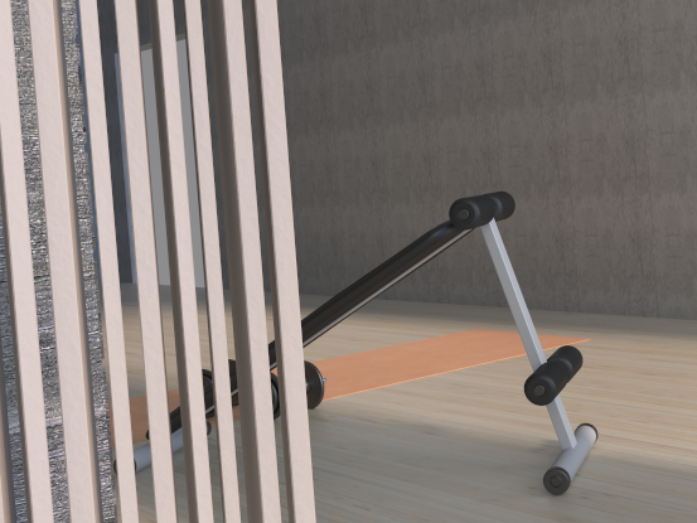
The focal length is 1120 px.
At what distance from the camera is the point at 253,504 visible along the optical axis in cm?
86

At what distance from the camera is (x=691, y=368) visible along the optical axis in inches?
169

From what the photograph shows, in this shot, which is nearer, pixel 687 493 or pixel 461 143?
pixel 687 493

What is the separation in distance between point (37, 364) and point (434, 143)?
613 centimetres

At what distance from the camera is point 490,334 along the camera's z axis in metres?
5.46

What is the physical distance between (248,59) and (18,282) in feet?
25.1

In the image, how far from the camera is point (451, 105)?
6595mm

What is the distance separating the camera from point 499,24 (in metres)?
6.23

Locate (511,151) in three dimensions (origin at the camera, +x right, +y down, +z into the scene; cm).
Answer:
(91, -62, 627)

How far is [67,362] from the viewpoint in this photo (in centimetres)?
73

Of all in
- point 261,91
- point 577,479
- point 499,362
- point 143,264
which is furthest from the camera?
point 499,362

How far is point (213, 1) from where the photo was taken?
0.83 m

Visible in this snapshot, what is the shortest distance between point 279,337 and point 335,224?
6748 millimetres

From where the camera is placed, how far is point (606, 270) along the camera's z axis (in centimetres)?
584

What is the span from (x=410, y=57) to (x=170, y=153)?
619 cm

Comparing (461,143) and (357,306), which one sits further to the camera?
(461,143)

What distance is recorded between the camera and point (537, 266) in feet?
20.4

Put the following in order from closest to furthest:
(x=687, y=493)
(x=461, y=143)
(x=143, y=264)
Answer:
(x=143, y=264), (x=687, y=493), (x=461, y=143)

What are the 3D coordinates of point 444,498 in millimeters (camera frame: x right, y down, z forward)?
(240, 594, 2845)

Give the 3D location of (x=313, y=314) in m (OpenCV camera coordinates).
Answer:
(-0.10, 0.14, 3.06)

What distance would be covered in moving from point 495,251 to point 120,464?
7.63 feet

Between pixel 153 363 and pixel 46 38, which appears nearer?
pixel 46 38

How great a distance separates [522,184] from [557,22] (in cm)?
91
